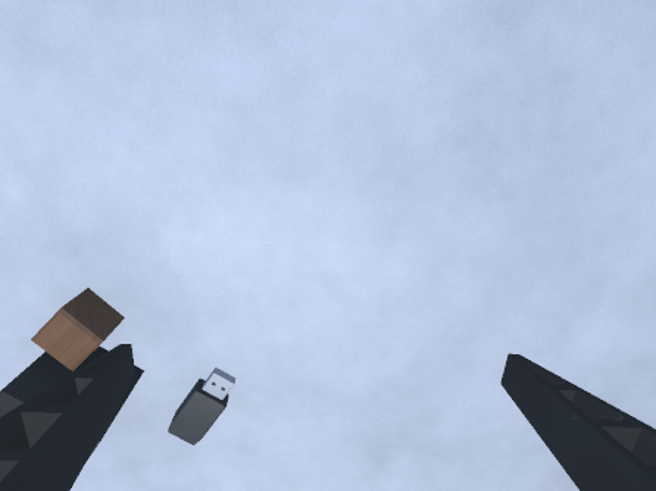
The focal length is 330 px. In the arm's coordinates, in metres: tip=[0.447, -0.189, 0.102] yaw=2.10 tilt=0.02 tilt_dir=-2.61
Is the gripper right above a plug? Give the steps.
Plug: at (202, 406)
Spot straight below the gripper: (306, 273)
Error right in the image ~ -0.049 m
Error up in the image ~ -0.068 m
Image right, in the arm's axes = (cos(yaw), sin(yaw)) = (cos(2.10), sin(2.10)) = (-0.505, 0.863)
Image up, in the arm's axes = (-sin(yaw), cos(yaw)) = (-0.863, -0.505)
Move = error right * image right + error up * image up = -0.049 * (-0.505, 0.863) + (-0.068) * (-0.863, -0.505) = (0.083, -0.008) m
Target = tip + move = (0.447, -0.189) + (0.083, -0.008) = (0.530, -0.197) m
Length of the move = sqrt(0.083**2 + (-0.008)**2) = 0.083 m
Lined up (within 0.02 m)? 0.083 >= 0.02, so no
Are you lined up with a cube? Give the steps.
Cube: at (78, 328)
Spot straight below the gripper: (306, 273)
Error right in the image ~ -0.096 m
Error up in the image ~ -0.018 m
Image right, in the arm's axes = (cos(yaw), sin(yaw)) = (cos(2.10), sin(2.10)) = (-0.505, 0.863)
Image up, in the arm's axes = (-sin(yaw), cos(yaw)) = (-0.863, -0.505)
Move = error right * image right + error up * image up = -0.096 * (-0.505, 0.863) + (-0.018) * (-0.863, -0.505) = (0.064, -0.074) m
Target = tip + move = (0.447, -0.189) + (0.064, -0.074) = (0.511, -0.263) m
Length of the move = sqrt(0.064**2 + (-0.074)**2) = 0.098 m
Lined up (within 0.02 m)? 0.098 >= 0.02, so no
